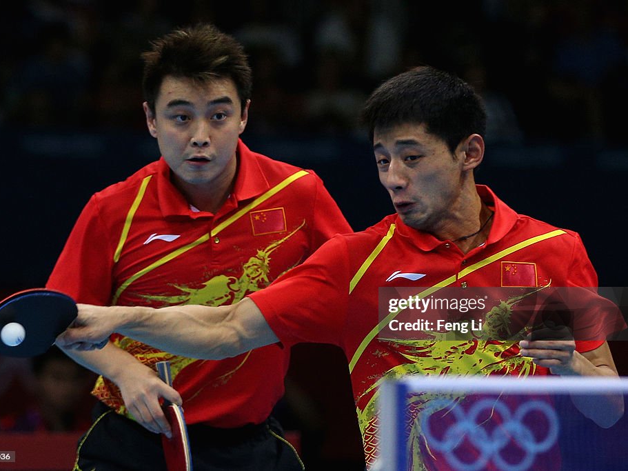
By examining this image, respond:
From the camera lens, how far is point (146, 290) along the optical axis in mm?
8233

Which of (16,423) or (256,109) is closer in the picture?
(16,423)

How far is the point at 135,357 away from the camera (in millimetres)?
8053

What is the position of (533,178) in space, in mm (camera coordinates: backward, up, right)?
(-16394, 447, 1740)

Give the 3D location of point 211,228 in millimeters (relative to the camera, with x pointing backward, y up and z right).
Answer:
(-8265, 28, -407)

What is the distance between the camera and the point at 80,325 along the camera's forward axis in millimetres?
6401

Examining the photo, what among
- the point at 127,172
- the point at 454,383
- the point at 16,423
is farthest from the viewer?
the point at 127,172

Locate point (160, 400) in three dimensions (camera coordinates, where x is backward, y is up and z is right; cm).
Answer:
(-754, -60, -56)

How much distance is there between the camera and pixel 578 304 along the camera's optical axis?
22.1ft

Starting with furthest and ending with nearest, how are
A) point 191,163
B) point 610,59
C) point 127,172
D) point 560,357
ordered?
point 610,59, point 127,172, point 191,163, point 560,357

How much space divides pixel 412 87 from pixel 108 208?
63.5 inches

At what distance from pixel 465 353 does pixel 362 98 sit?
1122cm

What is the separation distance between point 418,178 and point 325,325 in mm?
586

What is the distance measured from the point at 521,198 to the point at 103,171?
10.9 ft

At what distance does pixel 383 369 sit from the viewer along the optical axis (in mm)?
7043

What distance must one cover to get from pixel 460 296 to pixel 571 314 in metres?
0.72

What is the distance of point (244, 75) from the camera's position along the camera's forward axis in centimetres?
857

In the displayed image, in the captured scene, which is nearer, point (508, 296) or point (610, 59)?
point (508, 296)

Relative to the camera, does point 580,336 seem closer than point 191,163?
Yes

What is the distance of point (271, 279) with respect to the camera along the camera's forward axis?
822 cm

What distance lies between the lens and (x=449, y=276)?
23.2 ft

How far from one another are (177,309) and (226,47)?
1874 millimetres

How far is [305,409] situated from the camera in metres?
14.0
